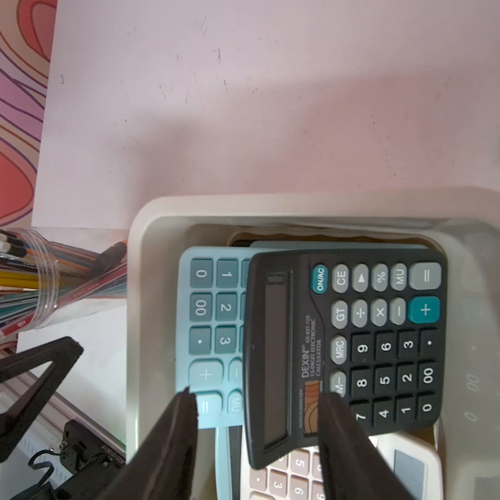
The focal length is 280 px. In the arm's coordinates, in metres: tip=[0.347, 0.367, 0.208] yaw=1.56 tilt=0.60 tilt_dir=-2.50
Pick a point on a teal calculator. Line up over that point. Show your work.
Teal calculator: at (206, 312)
Where the gripper would land: (311, 344)
Error right in the image ~ -0.062 m
Error up in the image ~ 0.015 m
Image right, in the arm's axes = (cos(yaw), sin(yaw)) = (cos(1.56), sin(1.56)) = (0.011, 1.000)
Image up, in the arm's axes = (-sin(yaw), cos(yaw)) = (-1.000, 0.011)
Move = error right * image right + error up * image up = -0.062 * (0.011, 1.000) + 0.015 * (-1.000, 0.011) = (-0.016, -0.062) m
Target = tip + move = (0.347, 0.367) + (-0.016, -0.062) = (0.331, 0.305) m
Length of the move = sqrt((-0.016)**2 + (-0.062)**2) = 0.064 m
Lined up before the move (within 0.02 m)? 0.064 >= 0.02, so no
